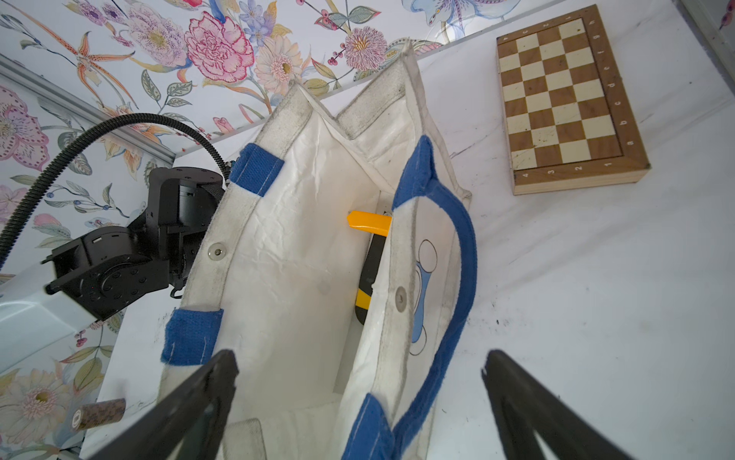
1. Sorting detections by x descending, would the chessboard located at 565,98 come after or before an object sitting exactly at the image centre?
before
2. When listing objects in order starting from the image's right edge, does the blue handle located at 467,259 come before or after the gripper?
before
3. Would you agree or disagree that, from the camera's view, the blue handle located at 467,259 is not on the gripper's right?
disagree
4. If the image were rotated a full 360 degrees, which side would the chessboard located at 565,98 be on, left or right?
right
